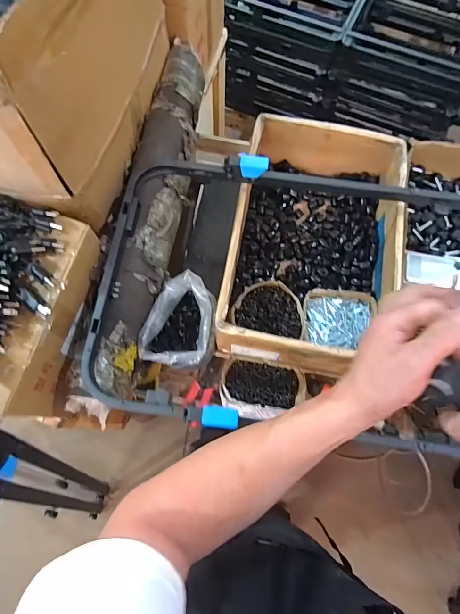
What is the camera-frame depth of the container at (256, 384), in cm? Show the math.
Edges: (219, 382), (304, 401)
Actual size parallel to the image plane: about 18.7 cm
Size in the image = sqrt((304 - 219)^2 + (401 - 382)^2) = 87 px
Focal length: about 360 px
Distance = focal length * actual size / size in the image = 360 * 18.7 / 87 = 77.4 cm
